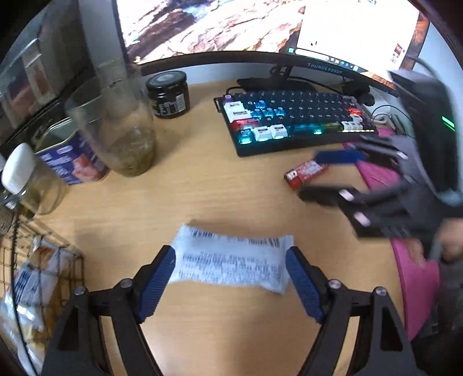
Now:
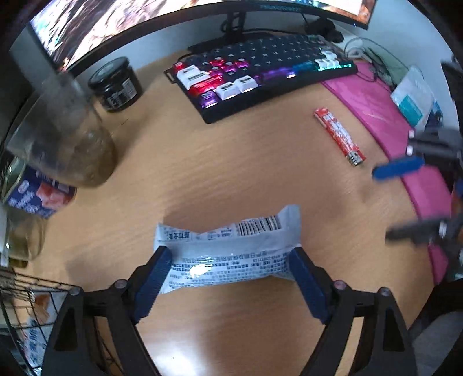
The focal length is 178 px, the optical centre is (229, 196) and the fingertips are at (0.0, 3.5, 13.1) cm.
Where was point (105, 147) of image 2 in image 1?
[150, 148]
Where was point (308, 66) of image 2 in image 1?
[334, 127]
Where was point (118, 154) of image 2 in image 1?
[156, 157]
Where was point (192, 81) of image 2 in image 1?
[236, 116]
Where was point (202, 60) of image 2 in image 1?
[248, 99]
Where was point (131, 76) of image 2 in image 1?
[185, 92]
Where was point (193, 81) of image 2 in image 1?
[237, 116]
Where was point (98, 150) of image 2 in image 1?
[142, 147]
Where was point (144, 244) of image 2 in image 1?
[159, 238]
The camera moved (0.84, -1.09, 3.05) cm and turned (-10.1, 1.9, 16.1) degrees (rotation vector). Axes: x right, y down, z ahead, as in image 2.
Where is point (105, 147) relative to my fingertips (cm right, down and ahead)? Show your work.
Match in image 1: (150, 148)
Lens distortion: too large to triangulate
Estimated depth ≈ 14.2 cm
Right of the camera ≈ -12.4 cm
Down from the camera ≈ -4.9 cm
Offset = (right, down, depth) - fingertips = (-12.4, -4.9, 14.2) - (0.0, 3.5, 13.1) = (-12.4, -8.4, 1.1) cm
Would closing now pinch that exact spot? no
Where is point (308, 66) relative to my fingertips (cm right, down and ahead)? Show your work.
Match in image 1: (334, 127)
Lens distortion: too large to triangulate
Estimated depth ≈ 17.8 cm
Right of the camera ≈ 10.9 cm
Down from the camera ≈ -17.9 cm
Offset = (right, down, depth) - fingertips = (10.9, -17.9, 17.8) - (0.0, 3.5, 13.1) = (10.9, -21.4, 4.7) cm
Would closing now pinch that exact spot? no
